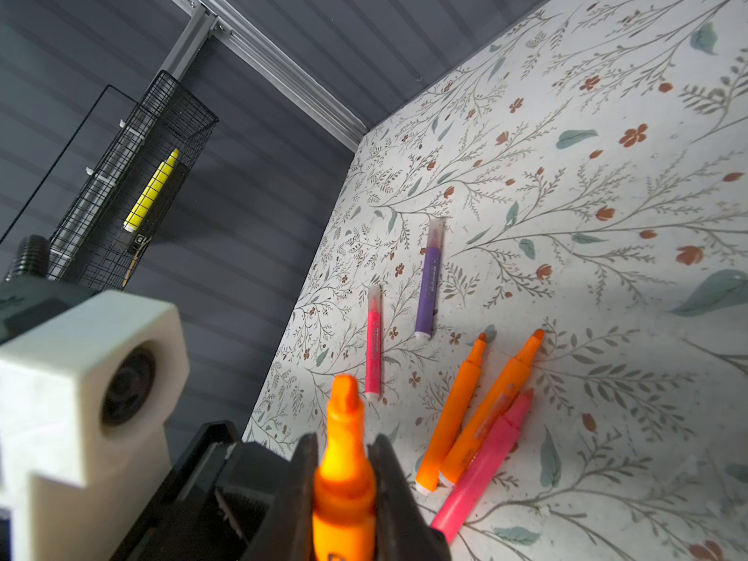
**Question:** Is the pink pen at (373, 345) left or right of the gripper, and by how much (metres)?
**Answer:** About 0.025 metres to the right, I think.

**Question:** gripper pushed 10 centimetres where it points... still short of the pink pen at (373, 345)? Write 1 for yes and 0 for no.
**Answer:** 1

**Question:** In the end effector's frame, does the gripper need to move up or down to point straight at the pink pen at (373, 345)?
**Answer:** To aim directly at the pink pen at (373, 345), the end effector must shift, in its own frame, down.

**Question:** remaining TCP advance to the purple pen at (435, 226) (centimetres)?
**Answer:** Approx. 28.1 centimetres.

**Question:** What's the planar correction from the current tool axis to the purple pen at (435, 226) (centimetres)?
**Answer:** Shift 9.6 centimetres to the right and 2.5 centimetres down.

